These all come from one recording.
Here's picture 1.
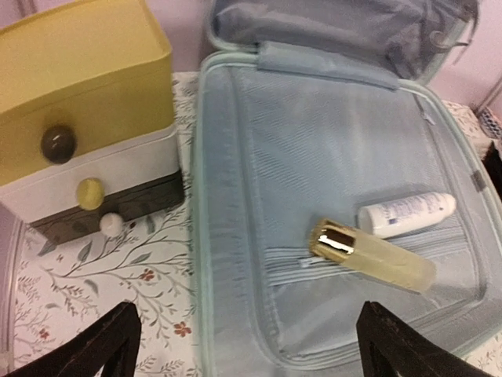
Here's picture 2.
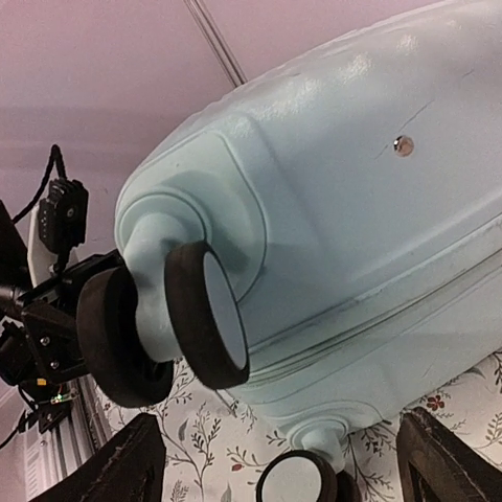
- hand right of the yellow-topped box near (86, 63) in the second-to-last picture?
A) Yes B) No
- A
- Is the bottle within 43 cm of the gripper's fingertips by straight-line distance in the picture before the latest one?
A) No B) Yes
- B
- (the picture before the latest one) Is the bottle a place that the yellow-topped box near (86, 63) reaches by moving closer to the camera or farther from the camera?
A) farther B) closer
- A
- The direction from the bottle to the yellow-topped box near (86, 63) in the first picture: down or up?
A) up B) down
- A
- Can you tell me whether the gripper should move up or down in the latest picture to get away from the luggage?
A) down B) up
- A
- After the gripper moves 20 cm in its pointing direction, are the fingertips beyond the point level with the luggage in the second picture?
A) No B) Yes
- B
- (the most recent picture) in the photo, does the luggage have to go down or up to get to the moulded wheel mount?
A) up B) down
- B
